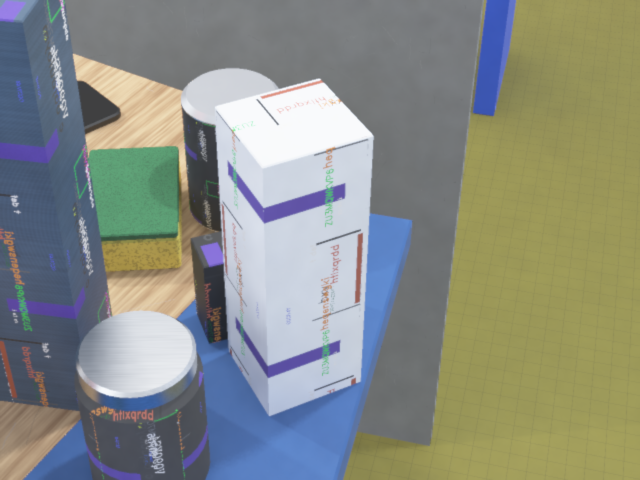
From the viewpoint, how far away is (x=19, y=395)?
738 mm

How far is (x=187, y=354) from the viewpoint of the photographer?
2.079 feet

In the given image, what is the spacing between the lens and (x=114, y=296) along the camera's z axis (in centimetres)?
82.3

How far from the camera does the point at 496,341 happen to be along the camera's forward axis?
171.6cm

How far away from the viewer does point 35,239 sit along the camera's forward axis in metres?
0.644

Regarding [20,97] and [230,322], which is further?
[230,322]

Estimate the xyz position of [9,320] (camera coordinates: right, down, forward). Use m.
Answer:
(-0.191, 0.049, 0.692)

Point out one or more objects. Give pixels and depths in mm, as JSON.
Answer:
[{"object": "jar", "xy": [142, 399], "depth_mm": 613}, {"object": "box", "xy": [294, 240], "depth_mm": 651}]

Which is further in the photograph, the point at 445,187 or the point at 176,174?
the point at 445,187

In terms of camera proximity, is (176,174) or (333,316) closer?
(333,316)

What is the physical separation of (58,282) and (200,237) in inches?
5.00

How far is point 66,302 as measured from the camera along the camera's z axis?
67.4 cm

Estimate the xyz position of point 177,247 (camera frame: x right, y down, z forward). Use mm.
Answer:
(-105, 6, 833)

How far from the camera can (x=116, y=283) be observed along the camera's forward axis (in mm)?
834

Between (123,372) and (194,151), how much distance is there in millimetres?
254

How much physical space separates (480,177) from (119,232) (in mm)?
1288

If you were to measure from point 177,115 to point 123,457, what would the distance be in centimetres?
43.0

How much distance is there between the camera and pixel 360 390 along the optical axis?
2.489ft
